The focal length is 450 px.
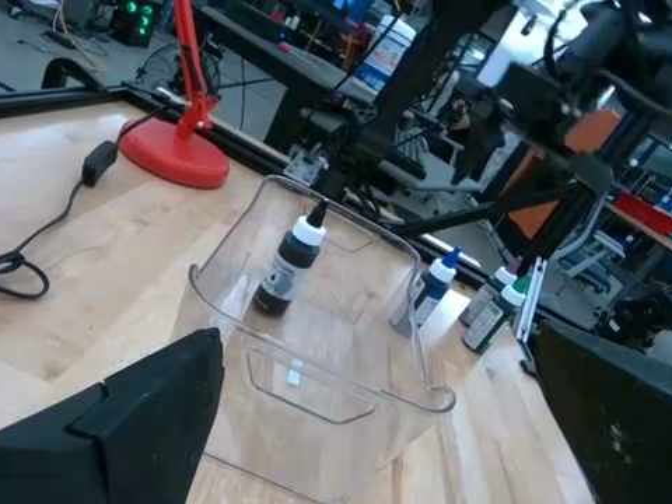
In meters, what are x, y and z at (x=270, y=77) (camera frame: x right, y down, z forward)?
(-0.169, -0.453, 1.178)

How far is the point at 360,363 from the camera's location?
427 millimetres

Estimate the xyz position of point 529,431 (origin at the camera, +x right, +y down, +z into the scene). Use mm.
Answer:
(210, 195, 487)

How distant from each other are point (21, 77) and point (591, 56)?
3.176 m

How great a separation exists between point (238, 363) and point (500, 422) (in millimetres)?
344

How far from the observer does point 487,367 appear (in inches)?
22.31

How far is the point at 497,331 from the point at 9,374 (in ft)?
1.684

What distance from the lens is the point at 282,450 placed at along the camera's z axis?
0.271m

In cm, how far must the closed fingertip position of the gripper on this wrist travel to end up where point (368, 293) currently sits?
37.5

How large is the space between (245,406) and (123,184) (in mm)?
344

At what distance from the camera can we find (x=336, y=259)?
0.470 m

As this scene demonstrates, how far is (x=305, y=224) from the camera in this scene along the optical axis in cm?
39.4

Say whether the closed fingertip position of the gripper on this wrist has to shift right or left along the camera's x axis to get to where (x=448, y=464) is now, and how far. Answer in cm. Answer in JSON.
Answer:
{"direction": "right", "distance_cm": 8.5}

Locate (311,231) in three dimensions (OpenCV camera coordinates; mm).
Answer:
(-21, -18, 394)

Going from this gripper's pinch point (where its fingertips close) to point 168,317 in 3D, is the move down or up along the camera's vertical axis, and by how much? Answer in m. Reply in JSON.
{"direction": "down", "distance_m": 0.032}

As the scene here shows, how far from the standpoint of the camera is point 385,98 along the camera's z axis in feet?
2.203

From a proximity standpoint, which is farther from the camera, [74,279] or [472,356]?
[472,356]

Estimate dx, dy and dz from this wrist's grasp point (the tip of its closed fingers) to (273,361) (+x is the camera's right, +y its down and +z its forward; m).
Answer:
(-0.043, 0.038, 0.130)

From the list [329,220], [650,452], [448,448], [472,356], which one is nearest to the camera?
[650,452]

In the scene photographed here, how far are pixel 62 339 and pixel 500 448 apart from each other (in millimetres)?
390

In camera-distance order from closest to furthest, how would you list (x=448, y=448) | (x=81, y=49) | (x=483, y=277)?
(x=448, y=448) < (x=483, y=277) < (x=81, y=49)

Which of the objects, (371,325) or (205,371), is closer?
(205,371)

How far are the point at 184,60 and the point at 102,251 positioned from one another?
33.5cm

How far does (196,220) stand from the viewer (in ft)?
1.686

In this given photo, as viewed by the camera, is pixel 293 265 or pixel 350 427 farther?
pixel 293 265

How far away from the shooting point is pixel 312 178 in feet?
2.596

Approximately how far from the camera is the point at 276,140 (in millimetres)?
1200
